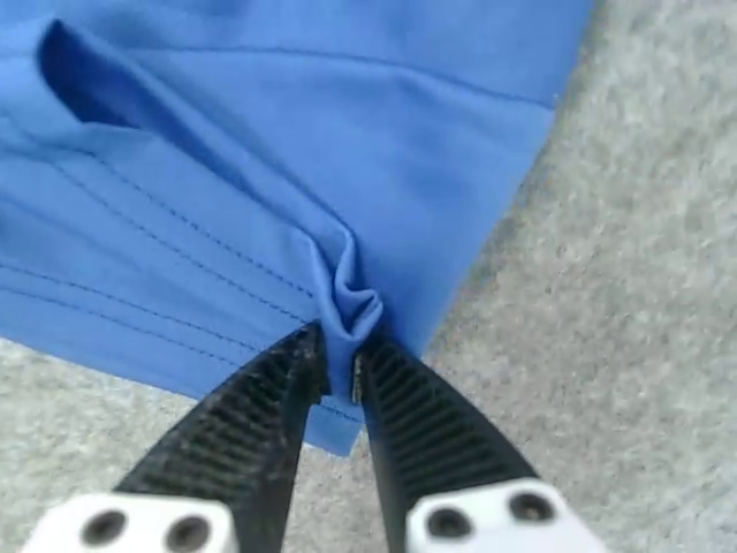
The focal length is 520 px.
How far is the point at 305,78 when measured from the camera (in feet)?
0.371

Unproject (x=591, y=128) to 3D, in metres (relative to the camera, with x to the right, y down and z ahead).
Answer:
(0.055, -0.034, 0.125)

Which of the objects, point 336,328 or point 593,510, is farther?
point 593,510

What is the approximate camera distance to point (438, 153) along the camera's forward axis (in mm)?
119

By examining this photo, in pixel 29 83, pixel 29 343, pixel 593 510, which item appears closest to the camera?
pixel 29 83

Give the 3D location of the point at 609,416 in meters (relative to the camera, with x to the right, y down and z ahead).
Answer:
(0.073, 0.043, 0.155)

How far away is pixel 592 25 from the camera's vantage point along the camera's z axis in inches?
4.62

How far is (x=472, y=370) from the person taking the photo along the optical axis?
0.146 metres

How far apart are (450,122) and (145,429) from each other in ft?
0.372

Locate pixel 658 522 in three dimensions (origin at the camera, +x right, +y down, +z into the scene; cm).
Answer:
(9.7, 8.2, 17.1)

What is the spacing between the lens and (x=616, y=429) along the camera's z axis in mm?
157

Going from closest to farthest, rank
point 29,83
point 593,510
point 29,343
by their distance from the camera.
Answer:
point 29,83 < point 29,343 < point 593,510

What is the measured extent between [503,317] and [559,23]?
0.071 meters

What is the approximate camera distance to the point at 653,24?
0.118 metres

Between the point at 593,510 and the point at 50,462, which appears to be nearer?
the point at 50,462

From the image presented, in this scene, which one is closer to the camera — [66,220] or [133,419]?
[66,220]

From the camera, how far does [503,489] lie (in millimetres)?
79

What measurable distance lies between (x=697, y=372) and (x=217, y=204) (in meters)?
0.141

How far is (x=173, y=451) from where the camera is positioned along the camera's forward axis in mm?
89

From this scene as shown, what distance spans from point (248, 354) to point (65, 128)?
0.216 feet

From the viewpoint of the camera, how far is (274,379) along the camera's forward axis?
4.29 inches

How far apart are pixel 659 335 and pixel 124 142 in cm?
14.6

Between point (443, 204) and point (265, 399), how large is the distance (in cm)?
6.0
